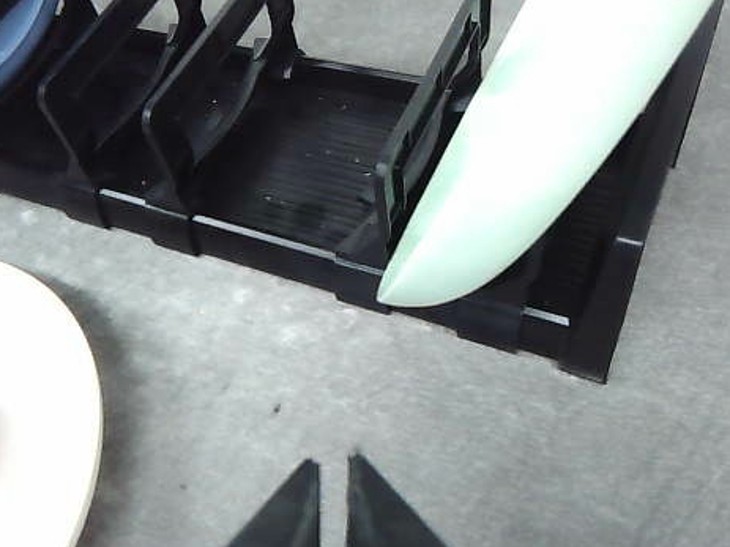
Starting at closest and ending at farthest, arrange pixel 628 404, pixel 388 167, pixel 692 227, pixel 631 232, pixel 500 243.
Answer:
pixel 500 243 → pixel 631 232 → pixel 388 167 → pixel 628 404 → pixel 692 227

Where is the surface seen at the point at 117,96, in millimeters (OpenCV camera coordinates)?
(-120, -86, 348)

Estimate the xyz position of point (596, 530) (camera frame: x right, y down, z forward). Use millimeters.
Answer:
(73, 81, 226)

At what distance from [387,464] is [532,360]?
0.215 feet

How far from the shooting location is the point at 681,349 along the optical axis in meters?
0.257

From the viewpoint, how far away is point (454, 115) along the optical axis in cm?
28.9

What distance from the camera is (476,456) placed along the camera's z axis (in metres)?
0.244

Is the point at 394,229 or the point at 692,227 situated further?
the point at 692,227

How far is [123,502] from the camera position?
25.3 cm

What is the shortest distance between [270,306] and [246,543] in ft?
0.669

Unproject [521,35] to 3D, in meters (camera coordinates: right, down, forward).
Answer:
(0.031, -0.047, 0.147)

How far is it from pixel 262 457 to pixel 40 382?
103 mm

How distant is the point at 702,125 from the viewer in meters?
0.314

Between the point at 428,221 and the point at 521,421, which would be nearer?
the point at 428,221

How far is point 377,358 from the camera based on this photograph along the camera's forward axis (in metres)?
0.272

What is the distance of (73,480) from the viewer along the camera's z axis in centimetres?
24.2

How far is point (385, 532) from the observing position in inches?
3.74

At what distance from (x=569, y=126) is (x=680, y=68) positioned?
107 millimetres

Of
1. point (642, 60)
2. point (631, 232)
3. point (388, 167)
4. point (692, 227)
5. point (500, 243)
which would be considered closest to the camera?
point (642, 60)

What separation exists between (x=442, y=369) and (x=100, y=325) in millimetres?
147

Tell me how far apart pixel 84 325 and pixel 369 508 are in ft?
0.768

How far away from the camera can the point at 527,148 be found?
14.6cm

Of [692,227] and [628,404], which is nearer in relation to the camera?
[628,404]
